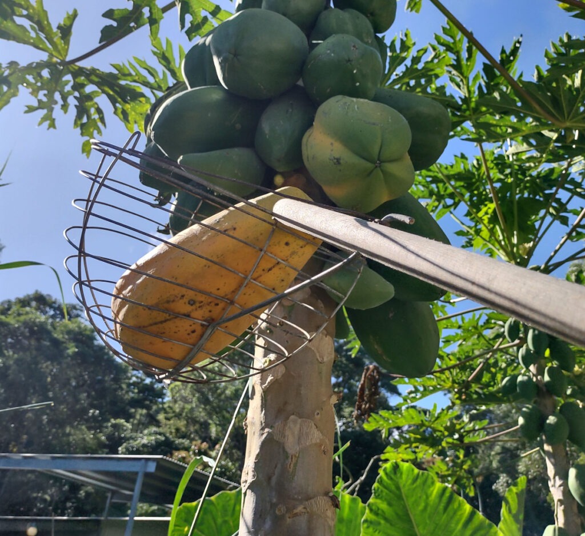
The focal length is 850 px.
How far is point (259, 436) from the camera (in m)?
1.284
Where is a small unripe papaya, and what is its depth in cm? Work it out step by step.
Pixel: (531, 422)
Opposite edges: (529, 440), (532, 404)
Size in pixels = √((532 − 529)² + (440 − 404)²) = 36 px
True size ≈ 10.2 cm
Distance = focal length × true size ÷ size in pixels = 850 × 10.2 ÷ 36 = 240.8 cm
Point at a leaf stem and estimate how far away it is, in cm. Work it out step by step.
Pixel: (496, 203)
Opposite edges: (480, 142), (515, 263)
Size in pixels = √((515 − 480)² + (263 − 142)²) = 126 px
True size ≈ 35.2 cm
Distance = focal length × true size ÷ size in pixels = 850 × 35.2 ÷ 126 = 237.5 cm
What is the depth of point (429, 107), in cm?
149.6
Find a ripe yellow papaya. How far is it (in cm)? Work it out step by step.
Pixel: (205, 283)
Opposite edges: (121, 343), (308, 197)
Size in pixels = √((308 − 121)² + (343 − 197)²) = 237 px
True size ≈ 32.3 cm
Distance = focal length × true size ÷ size in pixels = 850 × 32.3 ÷ 237 = 115.8 cm
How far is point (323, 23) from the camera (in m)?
1.531
